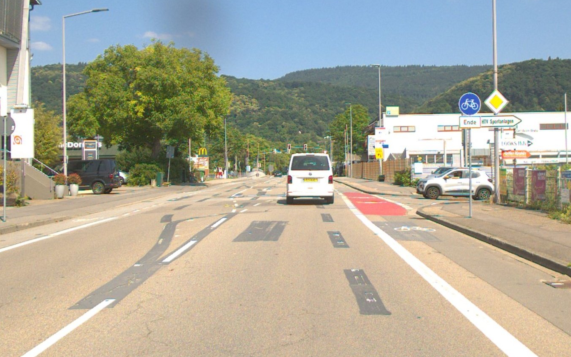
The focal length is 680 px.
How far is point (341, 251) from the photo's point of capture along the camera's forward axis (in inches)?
494

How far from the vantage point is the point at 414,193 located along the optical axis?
3683cm

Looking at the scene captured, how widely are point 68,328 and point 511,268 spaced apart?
6.77 m

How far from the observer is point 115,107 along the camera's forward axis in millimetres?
54580

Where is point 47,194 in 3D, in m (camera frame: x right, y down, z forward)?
(-11.86, 0.77, 34.72)

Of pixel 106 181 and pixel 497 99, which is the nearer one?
pixel 497 99

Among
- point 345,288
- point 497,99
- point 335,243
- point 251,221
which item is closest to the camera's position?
point 345,288

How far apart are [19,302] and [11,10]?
3173 centimetres

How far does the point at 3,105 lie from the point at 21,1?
5509mm

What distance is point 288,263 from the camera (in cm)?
1093

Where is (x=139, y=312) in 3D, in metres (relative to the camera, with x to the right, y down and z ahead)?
(-1.56, 1.37, 7.47)

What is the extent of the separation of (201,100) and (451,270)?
46083 mm

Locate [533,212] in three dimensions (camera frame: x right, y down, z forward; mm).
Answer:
(6878, 888, 18664)

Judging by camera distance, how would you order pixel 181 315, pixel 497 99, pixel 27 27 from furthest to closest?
pixel 27 27 → pixel 497 99 → pixel 181 315

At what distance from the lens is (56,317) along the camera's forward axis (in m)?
7.29

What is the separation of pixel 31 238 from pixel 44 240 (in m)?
0.72

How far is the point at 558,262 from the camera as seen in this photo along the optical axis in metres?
10.3

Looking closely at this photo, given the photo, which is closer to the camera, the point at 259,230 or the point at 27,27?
the point at 259,230

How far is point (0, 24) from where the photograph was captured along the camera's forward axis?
35330 mm

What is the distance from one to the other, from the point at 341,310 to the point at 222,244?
260 inches

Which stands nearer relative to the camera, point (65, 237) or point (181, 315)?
point (181, 315)

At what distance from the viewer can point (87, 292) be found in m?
8.83

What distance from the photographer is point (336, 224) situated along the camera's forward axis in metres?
18.6
